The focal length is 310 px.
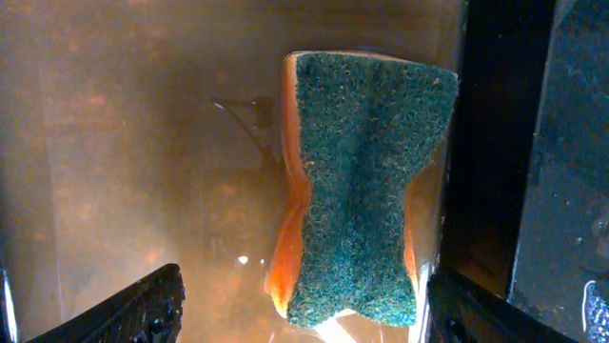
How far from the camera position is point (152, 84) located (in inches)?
4.25

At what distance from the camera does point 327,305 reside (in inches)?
3.67

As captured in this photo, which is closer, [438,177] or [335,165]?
[335,165]

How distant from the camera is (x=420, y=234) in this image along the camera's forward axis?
0.119m

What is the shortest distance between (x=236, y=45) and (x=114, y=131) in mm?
53

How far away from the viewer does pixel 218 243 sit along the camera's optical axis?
121mm

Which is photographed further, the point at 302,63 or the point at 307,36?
the point at 307,36

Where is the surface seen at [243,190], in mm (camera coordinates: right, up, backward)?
(-24, -7, -117)

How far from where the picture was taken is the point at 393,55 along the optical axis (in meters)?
0.109

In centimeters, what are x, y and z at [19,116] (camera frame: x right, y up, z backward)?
(-9.9, 1.9, -10.6)

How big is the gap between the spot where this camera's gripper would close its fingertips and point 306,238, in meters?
0.015

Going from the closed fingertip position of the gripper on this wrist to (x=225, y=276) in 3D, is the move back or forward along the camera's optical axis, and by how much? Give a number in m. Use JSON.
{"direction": "forward", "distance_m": 0.029}

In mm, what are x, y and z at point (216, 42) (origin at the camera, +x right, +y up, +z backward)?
(-31, 45, -106)

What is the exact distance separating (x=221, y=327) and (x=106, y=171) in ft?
0.252

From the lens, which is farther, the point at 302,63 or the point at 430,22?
the point at 430,22

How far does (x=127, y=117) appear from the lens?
0.359ft

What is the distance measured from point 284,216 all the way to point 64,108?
87mm

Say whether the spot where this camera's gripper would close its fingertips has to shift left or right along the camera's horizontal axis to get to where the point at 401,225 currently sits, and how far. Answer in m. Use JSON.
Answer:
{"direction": "right", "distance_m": 0.029}

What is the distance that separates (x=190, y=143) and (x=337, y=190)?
5.8 cm

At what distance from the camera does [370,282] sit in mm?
93

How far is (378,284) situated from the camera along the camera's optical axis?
93mm

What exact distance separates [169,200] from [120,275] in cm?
3.7

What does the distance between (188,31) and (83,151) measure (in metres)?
0.057

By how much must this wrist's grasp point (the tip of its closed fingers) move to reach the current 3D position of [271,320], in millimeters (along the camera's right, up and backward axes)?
(-13, -28, -33)

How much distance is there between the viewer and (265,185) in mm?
116
